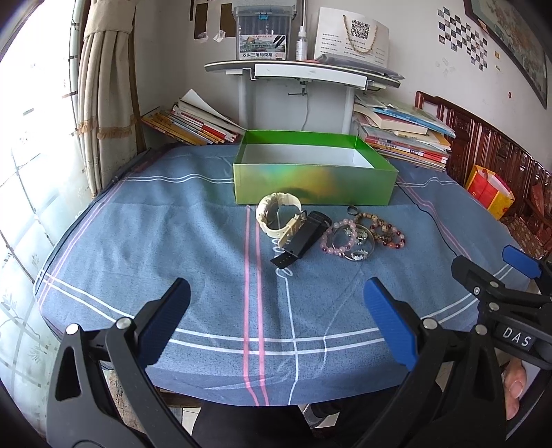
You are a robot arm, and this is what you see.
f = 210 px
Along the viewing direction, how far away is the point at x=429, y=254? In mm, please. Estimated at 259 mm.
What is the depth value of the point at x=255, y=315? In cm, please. That's 19.6 cm.
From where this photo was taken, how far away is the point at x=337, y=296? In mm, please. Close to 215 mm.
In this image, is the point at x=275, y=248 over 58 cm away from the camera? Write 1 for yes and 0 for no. 0
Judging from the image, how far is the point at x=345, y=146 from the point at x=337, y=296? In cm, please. ~39.5 cm
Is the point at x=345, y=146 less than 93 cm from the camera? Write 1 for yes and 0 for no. 1
